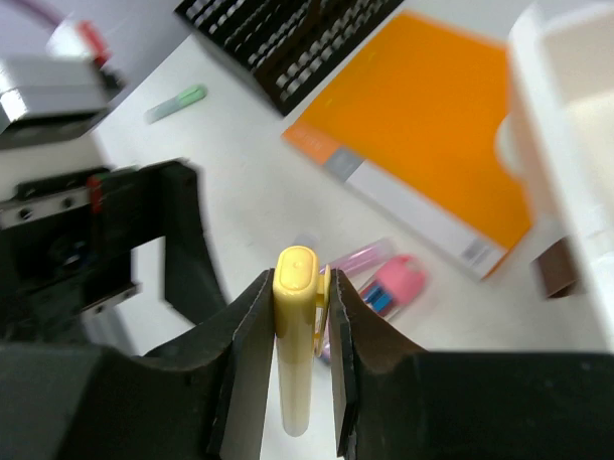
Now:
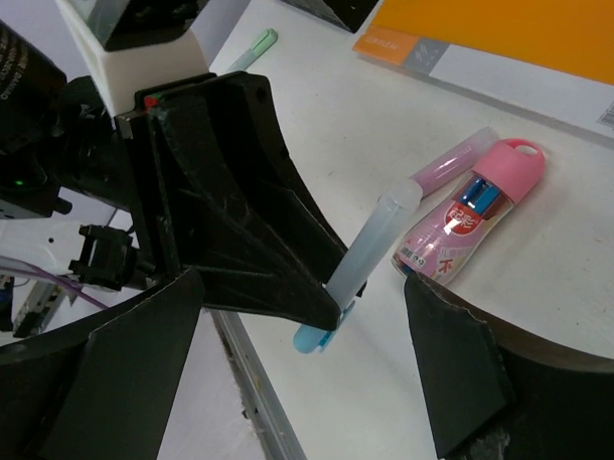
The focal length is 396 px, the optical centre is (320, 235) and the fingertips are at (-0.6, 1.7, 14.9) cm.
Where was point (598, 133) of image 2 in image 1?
[461, 262]
